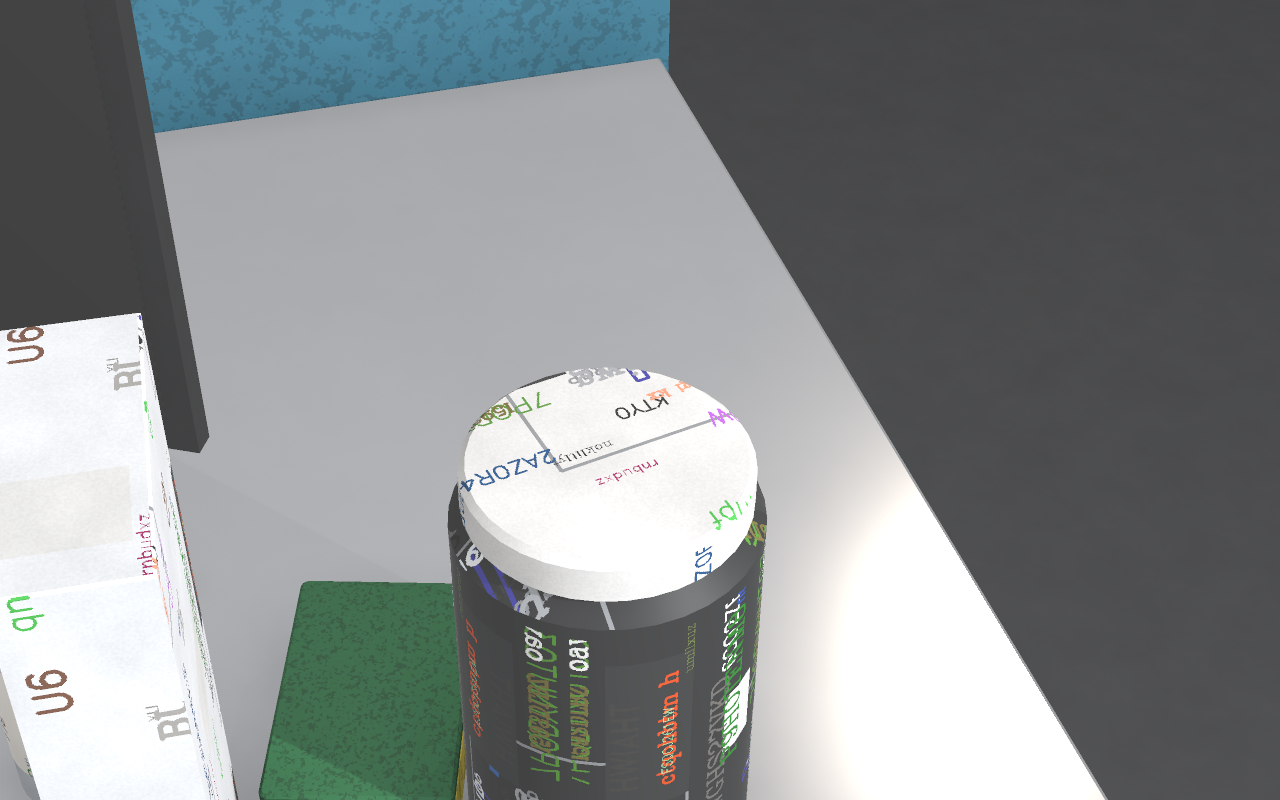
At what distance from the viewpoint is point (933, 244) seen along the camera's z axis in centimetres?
241.0

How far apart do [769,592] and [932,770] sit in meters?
0.094

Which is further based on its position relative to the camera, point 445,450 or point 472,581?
point 445,450

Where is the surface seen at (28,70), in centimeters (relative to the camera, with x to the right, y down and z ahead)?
(-16.4, -8.8, 51.5)

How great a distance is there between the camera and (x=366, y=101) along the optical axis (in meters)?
0.960

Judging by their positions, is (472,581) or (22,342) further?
(472,581)

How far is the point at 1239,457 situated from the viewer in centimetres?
211.3

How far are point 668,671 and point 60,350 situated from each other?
176 mm

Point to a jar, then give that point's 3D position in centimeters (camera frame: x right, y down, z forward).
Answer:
(607, 591), at (-0.8, 4.9, 49.2)

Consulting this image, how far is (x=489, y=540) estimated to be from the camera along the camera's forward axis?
0.499 metres

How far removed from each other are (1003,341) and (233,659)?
1705 millimetres

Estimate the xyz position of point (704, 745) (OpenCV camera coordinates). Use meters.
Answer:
(0.018, 0.097, 0.541)

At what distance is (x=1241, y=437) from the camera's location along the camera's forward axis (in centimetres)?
213.8

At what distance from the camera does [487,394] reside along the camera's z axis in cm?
77.2

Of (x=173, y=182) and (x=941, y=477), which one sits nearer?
(x=173, y=182)

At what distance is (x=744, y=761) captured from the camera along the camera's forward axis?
575 mm

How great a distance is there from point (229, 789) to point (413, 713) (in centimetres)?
6.6

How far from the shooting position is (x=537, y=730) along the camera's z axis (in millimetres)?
529
